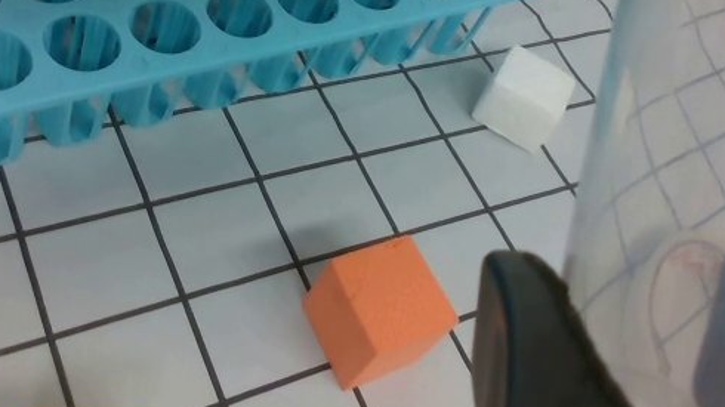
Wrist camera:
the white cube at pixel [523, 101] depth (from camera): 0.424 m
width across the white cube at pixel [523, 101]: 0.036 m
